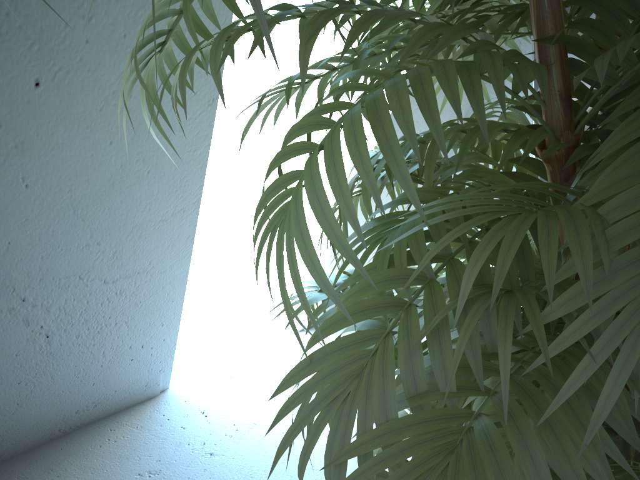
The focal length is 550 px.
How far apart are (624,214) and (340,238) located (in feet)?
0.58

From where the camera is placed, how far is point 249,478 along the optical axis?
175cm

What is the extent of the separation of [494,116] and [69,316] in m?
1.36

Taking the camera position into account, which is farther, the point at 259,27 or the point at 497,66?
the point at 259,27

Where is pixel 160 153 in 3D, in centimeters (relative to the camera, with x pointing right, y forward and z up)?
(-39, 137, 21)

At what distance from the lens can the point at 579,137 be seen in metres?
0.50

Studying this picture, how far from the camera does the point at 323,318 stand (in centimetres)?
75

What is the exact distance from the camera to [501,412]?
0.34 meters

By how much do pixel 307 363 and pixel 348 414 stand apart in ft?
0.16

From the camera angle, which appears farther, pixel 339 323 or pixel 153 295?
pixel 153 295

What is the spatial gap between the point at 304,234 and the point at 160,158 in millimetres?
1098

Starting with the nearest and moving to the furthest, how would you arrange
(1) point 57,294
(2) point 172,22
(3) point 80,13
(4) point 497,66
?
1. (4) point 497,66
2. (2) point 172,22
3. (3) point 80,13
4. (1) point 57,294

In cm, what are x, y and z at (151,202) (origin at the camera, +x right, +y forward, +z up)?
(-45, 148, 10)

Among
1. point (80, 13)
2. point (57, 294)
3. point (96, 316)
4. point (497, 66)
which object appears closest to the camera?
point (497, 66)

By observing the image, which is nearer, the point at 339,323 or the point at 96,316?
the point at 339,323

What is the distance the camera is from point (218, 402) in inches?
86.6

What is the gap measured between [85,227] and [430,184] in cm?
112

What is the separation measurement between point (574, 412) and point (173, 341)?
6.22 ft

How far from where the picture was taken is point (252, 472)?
177 centimetres

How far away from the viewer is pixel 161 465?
1.86 meters

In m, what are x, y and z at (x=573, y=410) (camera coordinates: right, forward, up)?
(0.16, 0.34, -0.10)

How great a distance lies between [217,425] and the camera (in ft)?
6.71

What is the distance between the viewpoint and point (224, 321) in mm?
2819
